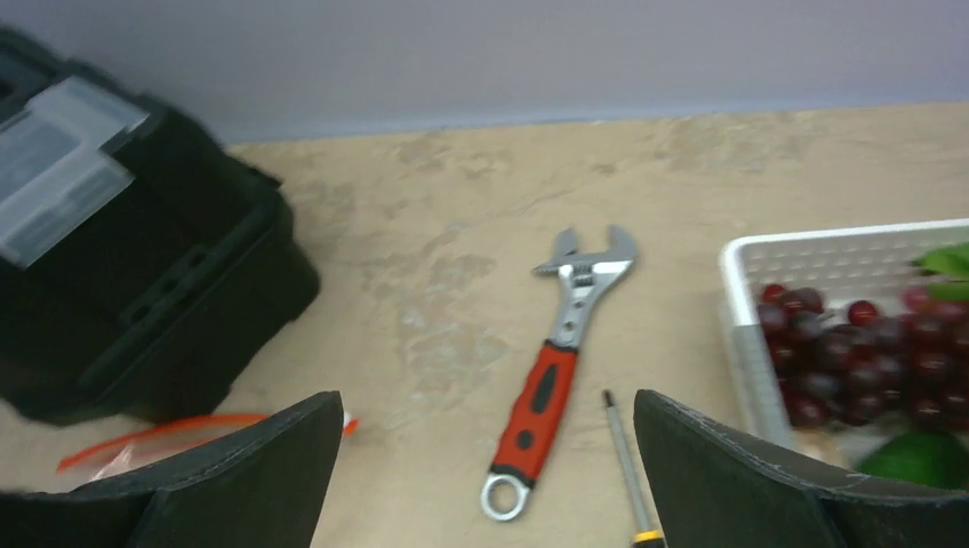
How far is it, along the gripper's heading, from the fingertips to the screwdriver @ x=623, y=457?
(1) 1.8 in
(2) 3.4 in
(2) 3.4 in
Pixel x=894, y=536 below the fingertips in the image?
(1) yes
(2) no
(1) yes
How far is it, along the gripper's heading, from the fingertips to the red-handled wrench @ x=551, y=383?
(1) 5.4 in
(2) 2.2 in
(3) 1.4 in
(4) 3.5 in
(1) 5.4 in
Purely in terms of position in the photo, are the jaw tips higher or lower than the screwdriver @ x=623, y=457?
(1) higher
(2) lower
(1) higher
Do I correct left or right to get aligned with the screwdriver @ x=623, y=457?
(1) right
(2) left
(1) right
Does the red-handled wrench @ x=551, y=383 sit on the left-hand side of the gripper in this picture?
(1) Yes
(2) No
(2) No
